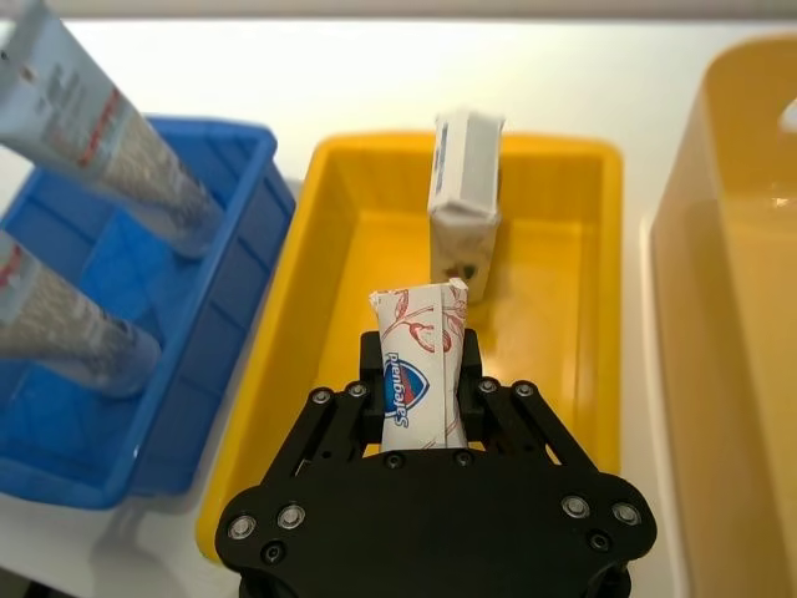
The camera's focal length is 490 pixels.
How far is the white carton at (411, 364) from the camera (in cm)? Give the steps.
Physical span ≈ 2.5 cm
Edges: (383, 366), (461, 363)
Apparent span = √((461 − 383)² + (366 − 363)²) = 78 px
Distance from the camera = focal length × physical span ÷ apparent span = 490 × 2.5 ÷ 78 = 15.7 cm
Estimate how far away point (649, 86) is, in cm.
37.6
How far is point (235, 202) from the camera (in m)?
0.301
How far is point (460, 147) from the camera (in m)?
0.236
